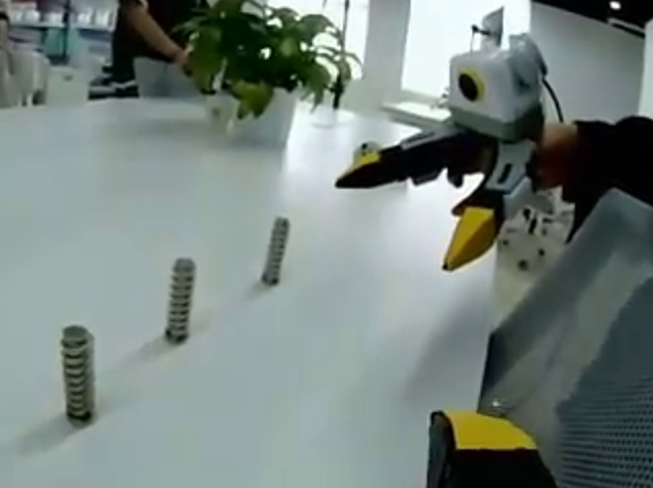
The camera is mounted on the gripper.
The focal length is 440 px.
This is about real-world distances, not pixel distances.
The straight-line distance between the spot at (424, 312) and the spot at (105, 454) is 28.8 cm.
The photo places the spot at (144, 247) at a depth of 37.8 cm.
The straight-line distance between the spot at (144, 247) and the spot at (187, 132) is 63.4 cm.
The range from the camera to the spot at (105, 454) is 17.2 cm.
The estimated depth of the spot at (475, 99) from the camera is 32.7 cm.
